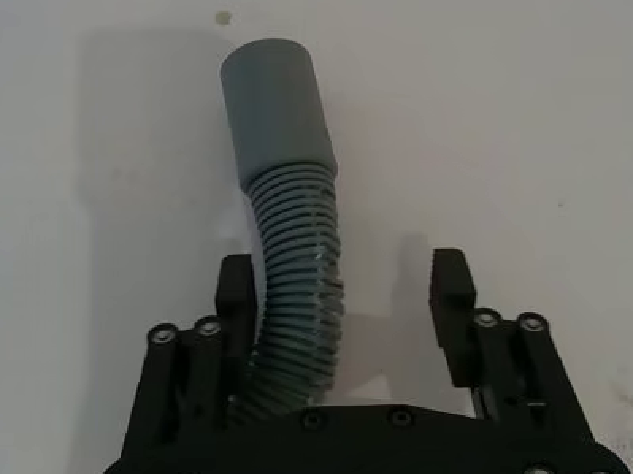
Looking at this photo, what's the depth of the socket cuff at (x=270, y=102) in millimeters?
175
Give the depth of pixel (x=2, y=34) relative to the camera. (Unit: millimeters)
213
What's the camera's distance to pixel (x=322, y=189) in millimeters?
172
